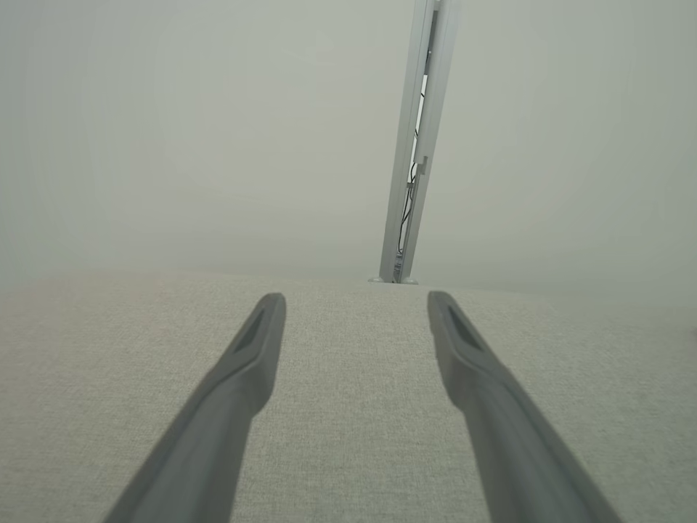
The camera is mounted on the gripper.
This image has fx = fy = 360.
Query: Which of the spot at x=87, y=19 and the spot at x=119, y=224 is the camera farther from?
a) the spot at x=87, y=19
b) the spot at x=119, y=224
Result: b
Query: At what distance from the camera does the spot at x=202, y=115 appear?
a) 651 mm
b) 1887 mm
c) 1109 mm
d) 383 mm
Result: a
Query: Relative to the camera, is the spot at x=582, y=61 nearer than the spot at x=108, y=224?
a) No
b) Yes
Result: b
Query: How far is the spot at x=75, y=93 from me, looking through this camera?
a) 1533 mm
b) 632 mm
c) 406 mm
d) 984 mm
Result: b
